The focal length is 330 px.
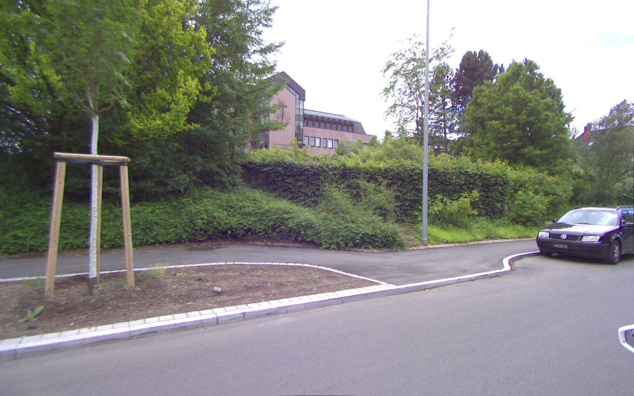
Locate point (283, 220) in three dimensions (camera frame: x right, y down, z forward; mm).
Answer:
(-1006, 555, 9212)

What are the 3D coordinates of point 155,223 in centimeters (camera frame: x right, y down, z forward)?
(-427, 57, 847)

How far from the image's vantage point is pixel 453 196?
1210cm

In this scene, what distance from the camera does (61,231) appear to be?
7.42m

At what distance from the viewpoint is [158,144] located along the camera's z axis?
8.73 metres

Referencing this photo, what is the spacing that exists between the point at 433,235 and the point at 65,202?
10286mm

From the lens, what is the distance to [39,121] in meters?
9.33

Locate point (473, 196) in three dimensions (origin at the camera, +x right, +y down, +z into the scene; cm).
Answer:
(540, -12, 1142)

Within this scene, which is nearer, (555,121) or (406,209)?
(406,209)

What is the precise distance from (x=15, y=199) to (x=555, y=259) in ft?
43.5

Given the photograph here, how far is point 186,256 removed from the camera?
6.80m

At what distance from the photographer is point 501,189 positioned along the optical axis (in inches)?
544

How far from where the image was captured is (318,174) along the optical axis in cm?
1145

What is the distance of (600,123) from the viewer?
84.5 feet

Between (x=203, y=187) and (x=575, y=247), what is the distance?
10.7m

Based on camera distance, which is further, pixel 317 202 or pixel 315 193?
pixel 315 193

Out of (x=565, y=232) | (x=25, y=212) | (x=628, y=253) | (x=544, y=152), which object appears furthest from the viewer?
(x=544, y=152)

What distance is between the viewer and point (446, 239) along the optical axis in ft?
33.5

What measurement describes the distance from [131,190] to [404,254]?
762 centimetres

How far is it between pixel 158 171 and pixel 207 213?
5.81ft

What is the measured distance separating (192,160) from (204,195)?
4.33 feet

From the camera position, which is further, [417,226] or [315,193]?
[315,193]

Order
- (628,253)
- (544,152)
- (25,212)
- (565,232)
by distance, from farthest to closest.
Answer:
(544,152), (628,253), (565,232), (25,212)
